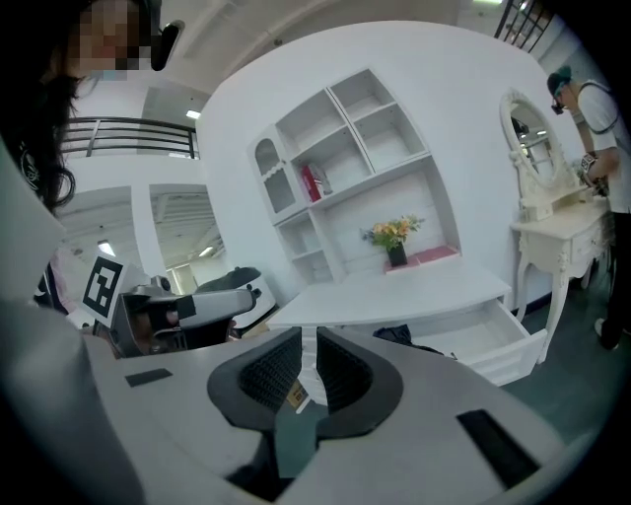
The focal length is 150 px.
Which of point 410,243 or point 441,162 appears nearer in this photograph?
point 441,162

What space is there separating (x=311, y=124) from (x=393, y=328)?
1.31 m

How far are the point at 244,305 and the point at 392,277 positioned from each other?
73.2 centimetres

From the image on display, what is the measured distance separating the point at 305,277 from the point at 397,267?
24.67 inches

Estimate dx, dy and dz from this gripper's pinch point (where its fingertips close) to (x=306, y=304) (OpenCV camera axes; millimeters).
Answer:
(-43, 233, 686)

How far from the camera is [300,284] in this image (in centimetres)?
103.2

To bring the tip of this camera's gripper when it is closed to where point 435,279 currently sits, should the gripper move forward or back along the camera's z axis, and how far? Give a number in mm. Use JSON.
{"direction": "forward", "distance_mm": 408}

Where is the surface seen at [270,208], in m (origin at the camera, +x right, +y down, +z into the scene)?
(-0.297, -0.292, 0.951)

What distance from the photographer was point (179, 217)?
213.0cm

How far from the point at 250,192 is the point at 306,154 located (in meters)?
0.76

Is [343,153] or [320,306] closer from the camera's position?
[320,306]

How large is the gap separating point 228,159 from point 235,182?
31.2cm

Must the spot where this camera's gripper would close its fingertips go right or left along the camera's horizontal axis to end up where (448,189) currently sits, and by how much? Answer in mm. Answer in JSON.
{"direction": "right", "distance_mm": 625}

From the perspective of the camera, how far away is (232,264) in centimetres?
173.8

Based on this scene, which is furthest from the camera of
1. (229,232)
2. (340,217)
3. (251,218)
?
(229,232)

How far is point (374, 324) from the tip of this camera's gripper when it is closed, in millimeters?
477

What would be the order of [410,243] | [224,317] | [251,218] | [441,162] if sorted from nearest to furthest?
[224,317] < [441,162] < [410,243] < [251,218]

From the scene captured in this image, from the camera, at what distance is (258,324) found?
2.952 ft

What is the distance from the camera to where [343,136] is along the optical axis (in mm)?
727

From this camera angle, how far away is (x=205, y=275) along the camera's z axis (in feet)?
16.00

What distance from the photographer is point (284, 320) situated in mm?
686

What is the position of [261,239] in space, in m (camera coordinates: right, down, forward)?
(-0.522, -0.129, 1.407)

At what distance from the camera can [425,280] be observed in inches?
21.45

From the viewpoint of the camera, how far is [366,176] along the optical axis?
874 millimetres

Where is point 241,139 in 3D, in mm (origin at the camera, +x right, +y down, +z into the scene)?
(-753, -1147, 1210)

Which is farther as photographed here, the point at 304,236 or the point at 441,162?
the point at 304,236

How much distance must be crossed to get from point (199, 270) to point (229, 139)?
216.09 inches
